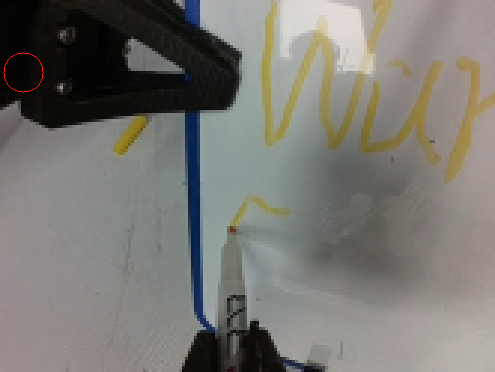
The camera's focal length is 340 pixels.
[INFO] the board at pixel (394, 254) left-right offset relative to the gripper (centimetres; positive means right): 6.1
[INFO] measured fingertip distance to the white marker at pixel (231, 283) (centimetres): 1.9
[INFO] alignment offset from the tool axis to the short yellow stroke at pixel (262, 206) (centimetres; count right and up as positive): 1.0, 1.7
